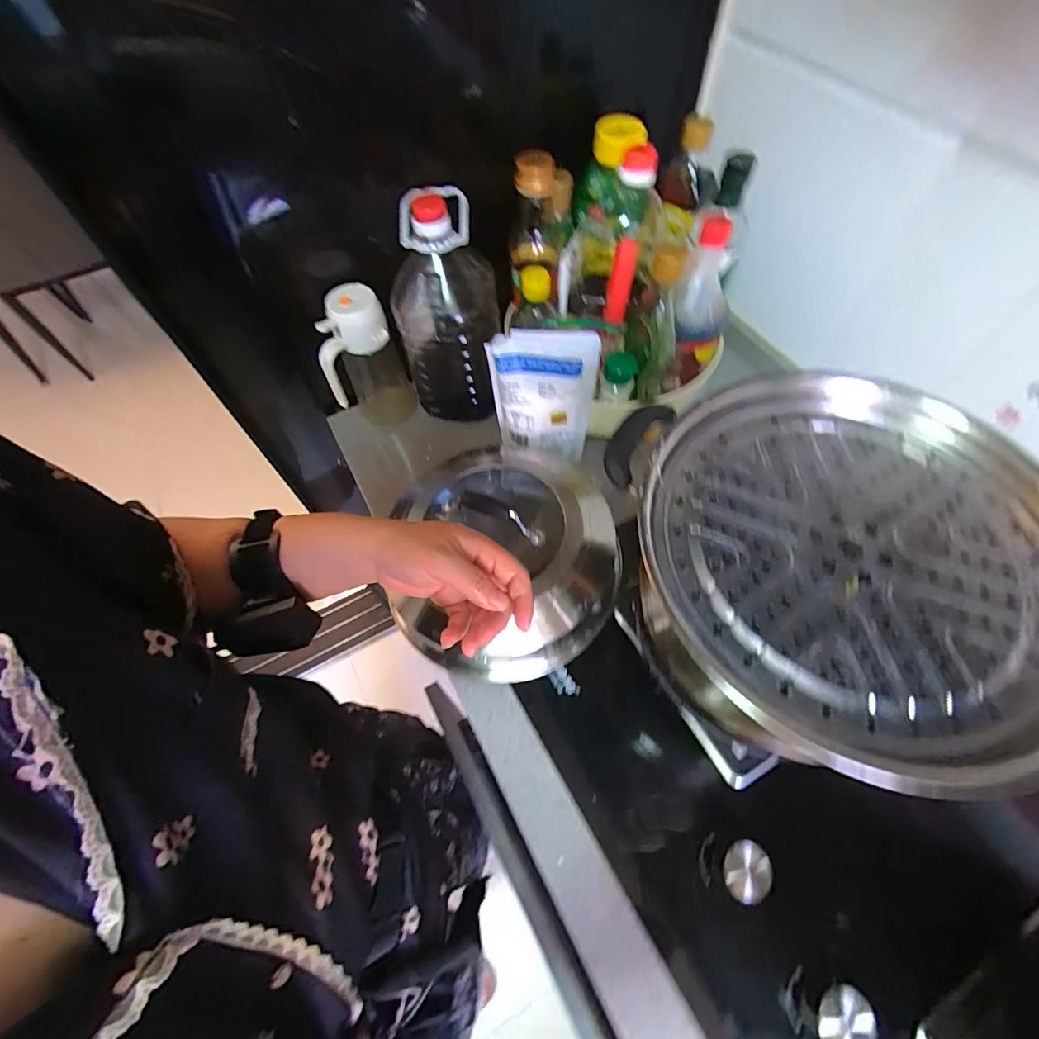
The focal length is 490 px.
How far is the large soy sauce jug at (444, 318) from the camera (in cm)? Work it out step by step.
Opposite edges: (444, 185), (444, 420)
Actual span ≈ 29.3 cm
Span in the image = 420 - 185 = 235 px
Distance = focal length × actual span / span in the image = 490 × 29.3 / 235 = 61.1 cm
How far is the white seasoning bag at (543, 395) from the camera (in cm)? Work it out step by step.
Opposite edges: (570, 330), (571, 461)
Actual span ≈ 15.0 cm
Span in the image = √((571 - 570)² + (461 - 330)²) = 131 px
Distance = focal length × actual span / span in the image = 490 × 15.0 / 131 = 56.1 cm
